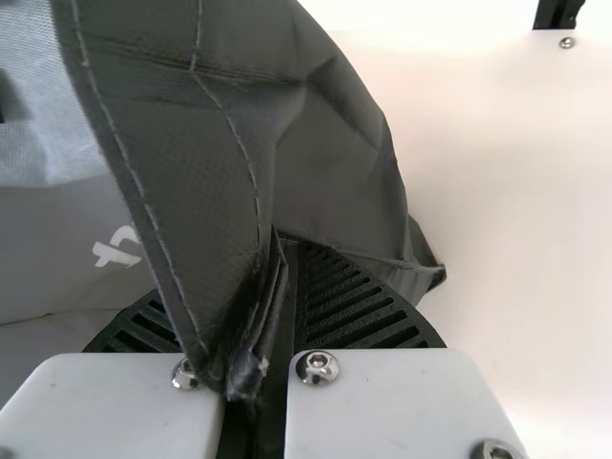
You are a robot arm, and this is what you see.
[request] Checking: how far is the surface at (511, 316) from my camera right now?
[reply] The image puts the surface at (511, 316) at a depth of 34.6 cm.
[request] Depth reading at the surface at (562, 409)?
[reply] From where the picture was taken, the surface at (562, 409) is about 31.2 cm away.
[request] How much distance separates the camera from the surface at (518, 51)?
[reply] Looking through the camera, the surface at (518, 51) is about 41.8 cm away.
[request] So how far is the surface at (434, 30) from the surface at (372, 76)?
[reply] The distance separating the surface at (434, 30) and the surface at (372, 76) is roughly 9.4 cm.
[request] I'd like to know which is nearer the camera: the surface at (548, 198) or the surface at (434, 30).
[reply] In this photo, of the surface at (548, 198) and the surface at (434, 30), the one closer to the camera is the surface at (548, 198).
